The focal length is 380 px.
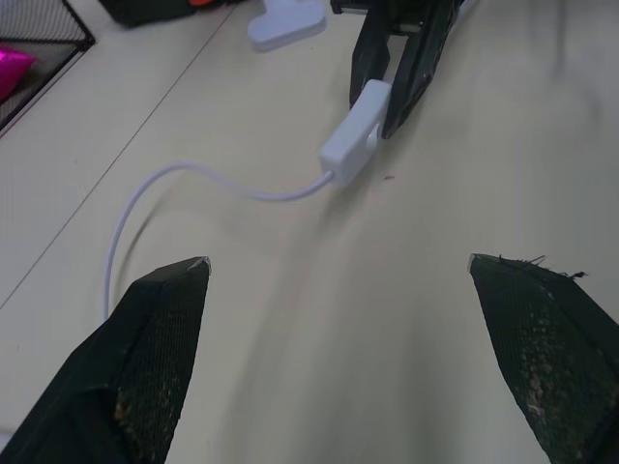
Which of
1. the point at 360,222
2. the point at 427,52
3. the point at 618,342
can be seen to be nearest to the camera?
the point at 618,342

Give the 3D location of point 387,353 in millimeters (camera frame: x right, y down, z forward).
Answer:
(39, 60, 189)

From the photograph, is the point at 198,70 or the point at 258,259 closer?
the point at 258,259

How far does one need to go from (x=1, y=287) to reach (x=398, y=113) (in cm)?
31.5

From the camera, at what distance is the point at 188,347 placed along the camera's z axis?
0.279 feet

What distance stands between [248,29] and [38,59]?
300 mm

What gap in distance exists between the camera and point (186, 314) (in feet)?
0.277

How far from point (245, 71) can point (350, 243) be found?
219mm

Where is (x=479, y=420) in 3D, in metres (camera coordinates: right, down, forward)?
(0.074, 0.081, 0.164)

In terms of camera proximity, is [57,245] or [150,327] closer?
[150,327]

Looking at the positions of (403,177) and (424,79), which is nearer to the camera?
(424,79)

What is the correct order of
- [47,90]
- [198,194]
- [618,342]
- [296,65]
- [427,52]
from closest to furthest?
[618,342] → [427,52] → [198,194] → [296,65] → [47,90]

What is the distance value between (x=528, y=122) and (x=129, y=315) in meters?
0.254

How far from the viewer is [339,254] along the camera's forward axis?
225 millimetres

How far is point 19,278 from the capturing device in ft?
0.947

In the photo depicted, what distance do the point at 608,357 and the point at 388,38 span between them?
19.7 cm

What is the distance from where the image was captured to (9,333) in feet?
0.865

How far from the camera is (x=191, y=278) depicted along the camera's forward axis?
8.9cm

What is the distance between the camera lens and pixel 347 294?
0.211 metres

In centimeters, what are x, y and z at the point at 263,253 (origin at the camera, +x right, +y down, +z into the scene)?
(-2.9, 1.3, 23.9)

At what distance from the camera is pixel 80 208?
313 mm

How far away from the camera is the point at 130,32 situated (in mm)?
453

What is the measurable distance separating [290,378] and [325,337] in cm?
2.7
